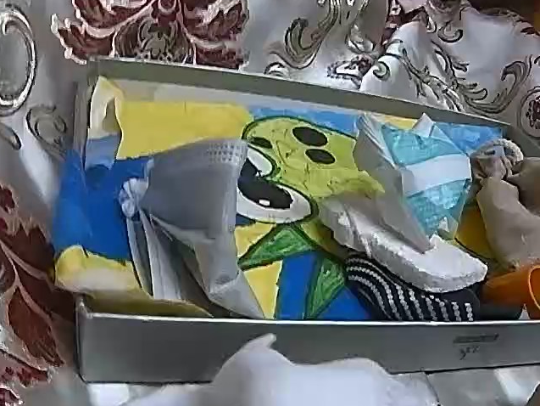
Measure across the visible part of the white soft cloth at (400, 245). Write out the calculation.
Physical size ≈ 9.6 cm
Edge pixels: (320, 200), (469, 285)
Size in pixels = √((469 - 320)² + (285 - 200)²) = 172 px
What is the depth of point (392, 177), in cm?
32.3
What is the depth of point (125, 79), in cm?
40.2
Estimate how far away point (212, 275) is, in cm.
24.7
